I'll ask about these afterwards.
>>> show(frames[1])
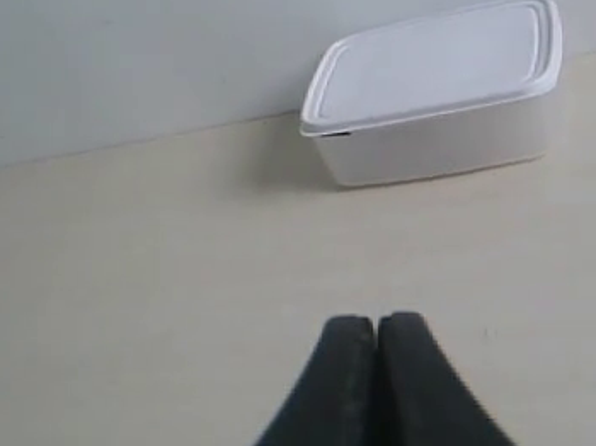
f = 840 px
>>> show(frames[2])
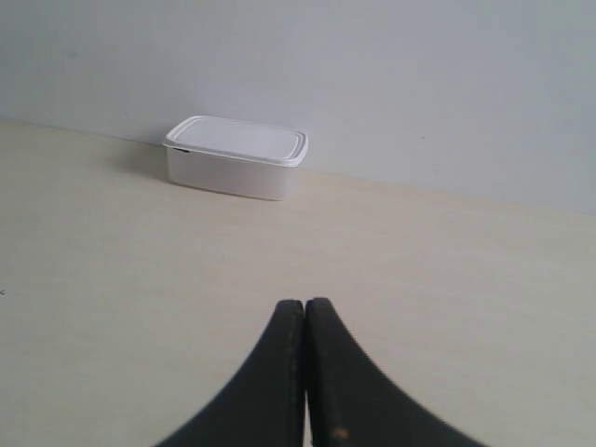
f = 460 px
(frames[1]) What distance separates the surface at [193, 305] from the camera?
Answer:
About 23.8in.
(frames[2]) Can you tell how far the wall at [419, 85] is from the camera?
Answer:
Its depth is about 25.2in.
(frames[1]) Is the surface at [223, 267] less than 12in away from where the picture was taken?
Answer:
no
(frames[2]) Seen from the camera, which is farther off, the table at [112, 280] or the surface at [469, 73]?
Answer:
The farther one is the surface at [469, 73].
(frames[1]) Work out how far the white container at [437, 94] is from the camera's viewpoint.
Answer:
I'd say 22.2in.
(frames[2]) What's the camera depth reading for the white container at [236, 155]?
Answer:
The camera is 23.4in from the white container at [236, 155].
